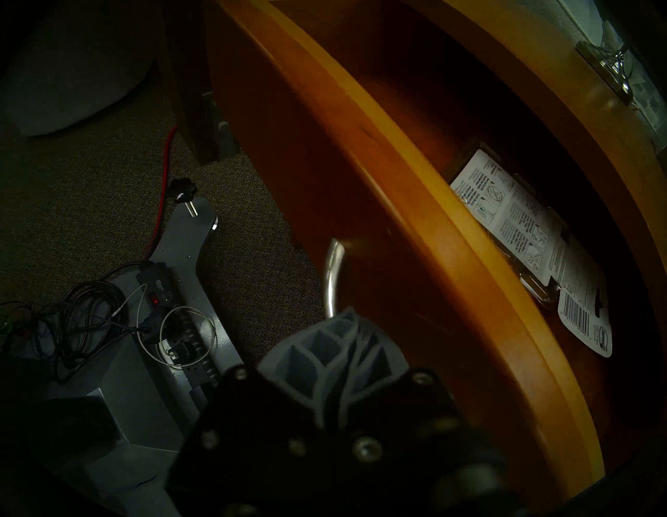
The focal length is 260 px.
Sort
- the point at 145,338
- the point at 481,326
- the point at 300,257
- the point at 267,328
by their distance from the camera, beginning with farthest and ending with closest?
the point at 300,257 → the point at 267,328 → the point at 145,338 → the point at 481,326

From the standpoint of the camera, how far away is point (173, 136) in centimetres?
75.8

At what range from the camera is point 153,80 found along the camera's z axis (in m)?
0.826

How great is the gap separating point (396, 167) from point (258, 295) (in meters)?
0.599

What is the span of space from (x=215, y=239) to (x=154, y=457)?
0.503 m

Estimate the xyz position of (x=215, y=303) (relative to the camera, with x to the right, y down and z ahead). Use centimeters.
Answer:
(-27.9, 11.5, 60.5)

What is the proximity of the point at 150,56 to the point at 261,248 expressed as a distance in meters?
0.838

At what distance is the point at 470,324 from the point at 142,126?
1.057 meters

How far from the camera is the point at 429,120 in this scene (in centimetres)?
21.7

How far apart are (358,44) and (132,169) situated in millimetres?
795

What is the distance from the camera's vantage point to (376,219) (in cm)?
8.9

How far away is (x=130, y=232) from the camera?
2.037ft

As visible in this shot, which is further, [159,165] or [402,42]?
[159,165]

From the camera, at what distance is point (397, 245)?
0.086m

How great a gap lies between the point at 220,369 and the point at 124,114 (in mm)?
931

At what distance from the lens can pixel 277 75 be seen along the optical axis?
0.101 meters

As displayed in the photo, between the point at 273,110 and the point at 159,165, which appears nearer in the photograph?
the point at 273,110

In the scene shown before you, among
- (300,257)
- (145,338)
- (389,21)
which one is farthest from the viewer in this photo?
(300,257)

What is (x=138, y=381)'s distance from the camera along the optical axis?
37.3 centimetres

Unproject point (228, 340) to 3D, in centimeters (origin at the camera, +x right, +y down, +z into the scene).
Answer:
(-20.3, 17.1, 49.8)

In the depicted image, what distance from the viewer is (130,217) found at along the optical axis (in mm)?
635

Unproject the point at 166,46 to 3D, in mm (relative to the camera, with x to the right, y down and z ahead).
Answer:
(-332, -430, 416)

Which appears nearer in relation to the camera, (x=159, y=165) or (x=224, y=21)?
(x=224, y=21)
